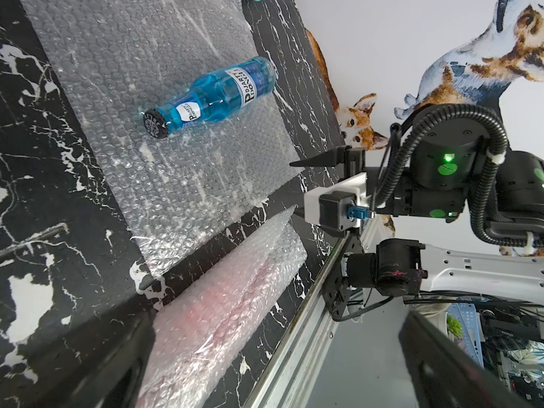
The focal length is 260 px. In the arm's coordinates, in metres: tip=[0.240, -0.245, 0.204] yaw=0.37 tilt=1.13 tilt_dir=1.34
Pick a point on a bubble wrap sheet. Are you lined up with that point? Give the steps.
Bubble wrap sheet: at (139, 24)
Going straight down, the gripper lands at: (99, 305)
Gap right in the picture ≈ -0.022 m (measured parallel to the ground, though from here the point appears right of the landing spot)
Gap up in the picture ≈ 0.271 m
Picture right, in the arm's axes = (cos(yaw), sin(yaw)) = (cos(0.37), sin(0.37)) = (0.932, 0.362)
Picture up, in the arm's axes = (-sin(yaw), cos(yaw)) = (-0.362, 0.932)
Move = gap right · picture right + gap up · picture up = -0.022 · (0.932, 0.362) + 0.271 · (-0.362, 0.932) = (-0.119, 0.245) m
New position = tip + move = (0.240, -0.245) + (-0.119, 0.245) = (0.121, 0.000) m
Distance to move = √((-0.119)² + 0.245²) = 0.272 m
Lined up (within 0.02 m)? 0.272 ≥ 0.02, so no
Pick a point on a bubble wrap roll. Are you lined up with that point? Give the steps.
Bubble wrap roll: at (205, 325)
Going straight down, the gripper lands at: (99, 305)
Gap right in the picture ≈ 0.063 m
Gap up in the picture ≈ -0.015 m
Picture right, in the arm's axes = (cos(yaw), sin(yaw)) = (cos(0.37), sin(0.37)) = (0.932, 0.362)
Picture up, in the arm's axes = (-sin(yaw), cos(yaw)) = (-0.362, 0.932)
Move = gap right · picture right + gap up · picture up = 0.063 · (0.932, 0.362) + (-0.015) · (-0.362, 0.932) = (0.064, 0.009) m
New position = tip + move = (0.240, -0.245) + (0.064, 0.009) = (0.304, -0.236) m
Distance to move = √(0.064² + 0.009²) = 0.065 m
Lined up (within 0.02 m)? 0.065 ≥ 0.02, so no
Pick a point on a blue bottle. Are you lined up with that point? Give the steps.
Blue bottle: at (228, 87)
Going straight down, the gripper lands at: (99, 305)
Gap right in the picture ≈ 0.059 m
Gap up in the picture ≈ 0.208 m
Picture right, in the arm's axes = (cos(yaw), sin(yaw)) = (cos(0.37), sin(0.37)) = (0.932, 0.362)
Picture up, in the arm's axes = (-sin(yaw), cos(yaw)) = (-0.362, 0.932)
Move = gap right · picture right + gap up · picture up = 0.059 · (0.932, 0.362) + 0.208 · (-0.362, 0.932) = (-0.020, 0.215) m
New position = tip + move = (0.240, -0.245) + (-0.020, 0.215) = (0.220, -0.030) m
Distance to move = √((-0.020)² + 0.215²) = 0.216 m
Lined up (within 0.02 m)? 0.216 ≥ 0.02, so no
